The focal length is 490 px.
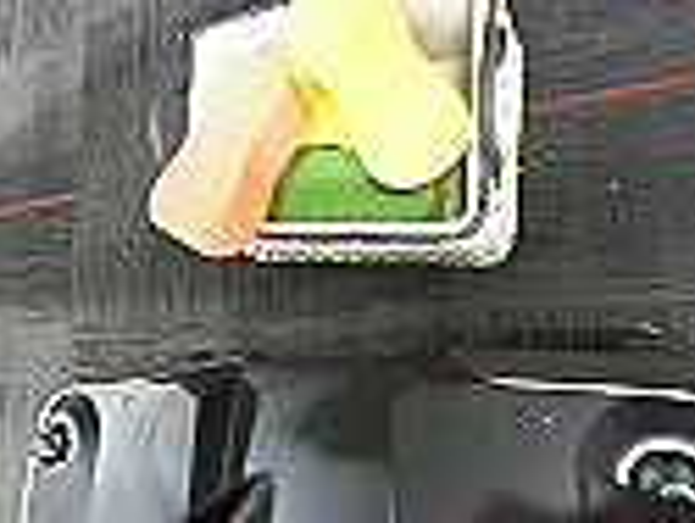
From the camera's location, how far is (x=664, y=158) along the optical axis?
53.3 cm

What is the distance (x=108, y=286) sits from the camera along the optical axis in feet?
2.951

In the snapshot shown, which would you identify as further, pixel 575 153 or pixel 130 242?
pixel 130 242

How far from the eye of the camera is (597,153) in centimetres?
56.5

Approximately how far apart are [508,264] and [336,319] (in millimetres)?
246

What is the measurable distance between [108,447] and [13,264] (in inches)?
29.45

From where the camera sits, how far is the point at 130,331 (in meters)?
0.862

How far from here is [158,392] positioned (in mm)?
468

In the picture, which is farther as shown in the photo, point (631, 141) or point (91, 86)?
point (91, 86)

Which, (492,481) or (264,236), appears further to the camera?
(264,236)

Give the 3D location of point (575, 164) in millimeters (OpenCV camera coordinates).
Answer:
(270, -115, 575)

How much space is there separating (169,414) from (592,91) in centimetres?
58.7

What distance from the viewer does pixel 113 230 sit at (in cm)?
91.1

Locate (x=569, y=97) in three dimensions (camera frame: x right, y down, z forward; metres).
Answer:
(0.269, -0.199, 0.587)

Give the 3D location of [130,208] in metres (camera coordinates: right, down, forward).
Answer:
(-0.401, -0.098, 0.898)

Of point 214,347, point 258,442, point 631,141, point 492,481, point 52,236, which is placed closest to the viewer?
point 492,481

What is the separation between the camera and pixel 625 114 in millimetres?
558

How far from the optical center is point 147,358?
840 mm

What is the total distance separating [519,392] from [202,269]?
1.979 ft

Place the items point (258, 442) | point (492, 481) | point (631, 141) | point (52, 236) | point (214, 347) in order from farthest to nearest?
point (52, 236) > point (214, 347) > point (631, 141) > point (258, 442) > point (492, 481)

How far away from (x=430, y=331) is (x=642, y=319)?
0.237 m

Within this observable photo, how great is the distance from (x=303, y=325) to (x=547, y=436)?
446mm

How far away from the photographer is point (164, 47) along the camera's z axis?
909 millimetres
